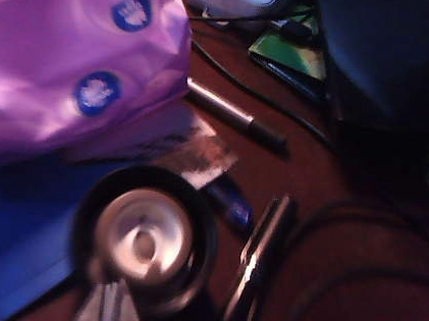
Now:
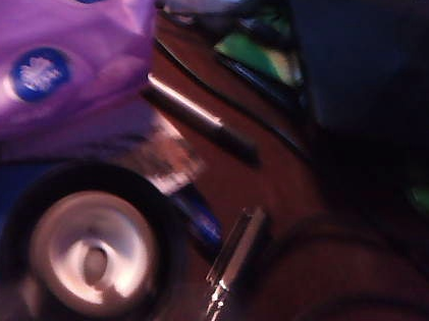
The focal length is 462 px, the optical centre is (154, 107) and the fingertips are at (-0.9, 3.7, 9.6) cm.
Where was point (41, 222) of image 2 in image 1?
[102, 215]
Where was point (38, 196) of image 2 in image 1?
[99, 194]
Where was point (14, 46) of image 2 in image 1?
[75, 72]
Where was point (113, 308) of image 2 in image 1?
[159, 279]
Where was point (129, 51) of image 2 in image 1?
[169, 66]
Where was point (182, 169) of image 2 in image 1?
[218, 165]
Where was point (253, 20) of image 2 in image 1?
[285, 21]
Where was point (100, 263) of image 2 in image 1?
[149, 245]
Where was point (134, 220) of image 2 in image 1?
[175, 212]
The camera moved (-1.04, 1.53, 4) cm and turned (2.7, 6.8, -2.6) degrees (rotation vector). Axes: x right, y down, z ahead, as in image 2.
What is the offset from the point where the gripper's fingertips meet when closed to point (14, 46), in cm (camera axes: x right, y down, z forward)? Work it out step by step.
Match in image 1: (75, 72)
Lens distortion: small
With the camera's turn undone = (75, 72) rotated by (-2.7, -6.8, 2.6) degrees = (19, 88)
Shift in y = 88 - 46 = 42 px
Pixels from centre = 88 - 107 = -19 px
Depth = (focal length * move down - pixels from centre * move ahead) / shift = (462 * 1.53 - (-19) * 4) / 42 = (706.86 - (-76)) / 42 = 782.86 / 42 = 18.6 cm
Right of the camera = (x - centre x) * depth / focal length = (14 - 154) * 18.6 / 462 = -5.6 cm
Down from the camera = (y - centre y) * depth / focal length = (46 - 107) * 18.6 / 462 = -2.5 cm
From the fingertips = (right, down, depth) - fingertips = (-5.6, -2.5, 18.6) - (-0.9, 3.7, 9.6) = (-4.7, -6.2, 9.0) cm
Between the fingers? no
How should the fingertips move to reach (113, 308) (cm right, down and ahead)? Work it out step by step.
Match in image 1: (159, 279)
Lens distortion: small
With the camera's turn undone = (159, 279) rotated by (-2.7, -6.8, 2.6) degrees = (95, 304)
Shift in x = 95 - 113 = -18 px
Pixels from centre = 95 - 154 = -59 px
Depth = (focal length * move right - pixels from centre * move ahead) / shift = (462 * (-1.04) - (-59) * 4) / (-18) = (-480.48 - (-236)) / (-18) = -244.48 / (-18) = 13.6 cm
Right of the camera = (x - centre x) * depth / focal length = (113 - 154) * 13.6 / 462 = -1.2 cm
Down from the camera = (y - centre y) * depth / focal length = (308 - 107) * 13.6 / 462 = 5.9 cm
From the fingertips = (right, down, depth) - fingertips = (-1.2, 5.9, 13.6) - (-0.9, 3.7, 9.6) = (-0.3, 2.2, 4.0) cm
Between the fingers? no
